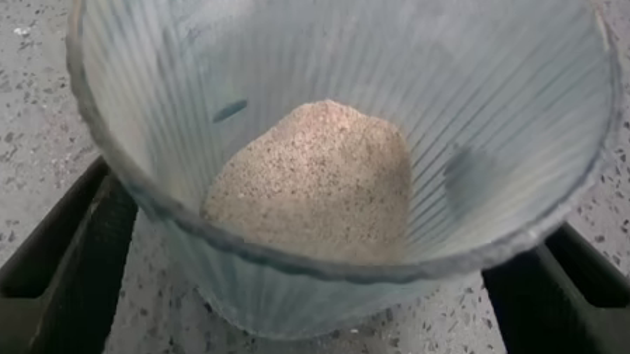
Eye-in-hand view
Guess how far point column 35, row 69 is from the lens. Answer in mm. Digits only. 184
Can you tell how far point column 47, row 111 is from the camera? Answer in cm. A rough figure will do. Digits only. 18
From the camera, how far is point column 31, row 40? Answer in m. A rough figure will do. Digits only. 0.19
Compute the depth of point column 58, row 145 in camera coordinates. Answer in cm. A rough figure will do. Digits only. 17
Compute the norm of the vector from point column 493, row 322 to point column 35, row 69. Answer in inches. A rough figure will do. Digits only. 8
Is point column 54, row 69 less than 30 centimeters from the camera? Yes
